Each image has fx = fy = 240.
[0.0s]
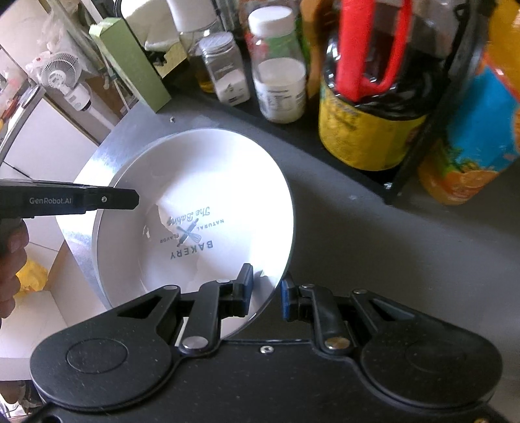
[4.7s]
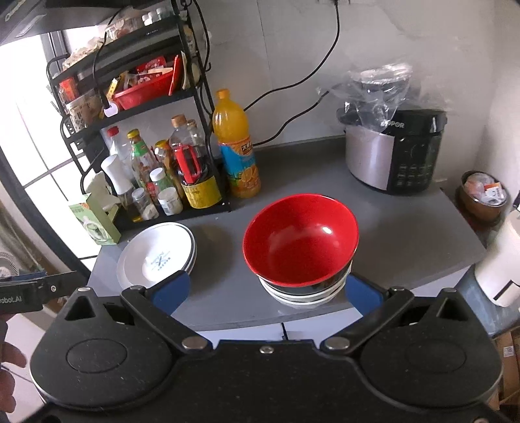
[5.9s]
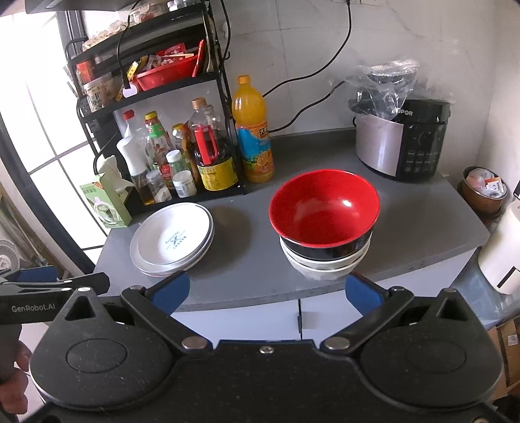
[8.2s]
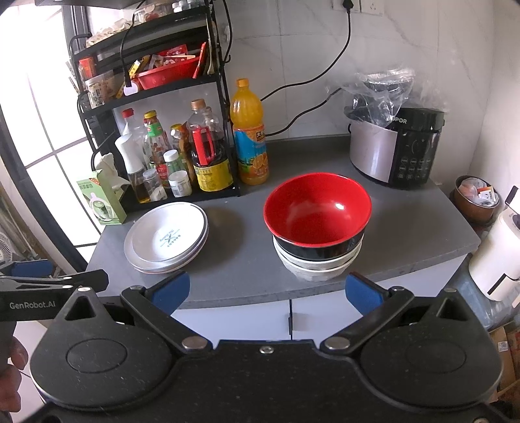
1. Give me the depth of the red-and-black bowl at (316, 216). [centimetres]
around 43.8 cm
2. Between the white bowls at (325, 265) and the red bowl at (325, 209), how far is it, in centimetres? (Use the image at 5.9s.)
around 12.5 cm
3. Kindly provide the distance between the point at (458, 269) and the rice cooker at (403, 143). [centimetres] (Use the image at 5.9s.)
around 38.3 cm
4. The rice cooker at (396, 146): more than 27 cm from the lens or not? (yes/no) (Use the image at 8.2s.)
yes
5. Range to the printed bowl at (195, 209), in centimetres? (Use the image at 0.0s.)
around 18.8 cm
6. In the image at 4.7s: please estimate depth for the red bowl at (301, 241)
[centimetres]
around 41.3 cm
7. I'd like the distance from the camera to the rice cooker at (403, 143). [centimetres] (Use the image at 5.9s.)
around 49.6 cm
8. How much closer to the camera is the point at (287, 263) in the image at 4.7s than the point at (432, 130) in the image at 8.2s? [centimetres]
7.6 cm
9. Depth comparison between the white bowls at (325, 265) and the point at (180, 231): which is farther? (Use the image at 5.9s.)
the point at (180, 231)
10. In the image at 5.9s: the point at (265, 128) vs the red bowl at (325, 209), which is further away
the point at (265, 128)
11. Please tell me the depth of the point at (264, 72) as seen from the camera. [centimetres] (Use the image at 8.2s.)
around 63.0 cm
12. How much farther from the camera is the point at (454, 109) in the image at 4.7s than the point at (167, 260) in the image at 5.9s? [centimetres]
19.7 cm
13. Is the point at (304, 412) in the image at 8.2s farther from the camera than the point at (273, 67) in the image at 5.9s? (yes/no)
no
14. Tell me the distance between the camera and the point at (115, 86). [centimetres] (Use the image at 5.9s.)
around 53.4 cm
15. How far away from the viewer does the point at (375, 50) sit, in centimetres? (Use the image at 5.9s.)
around 57.4 cm
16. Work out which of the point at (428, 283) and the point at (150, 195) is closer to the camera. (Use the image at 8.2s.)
the point at (428, 283)
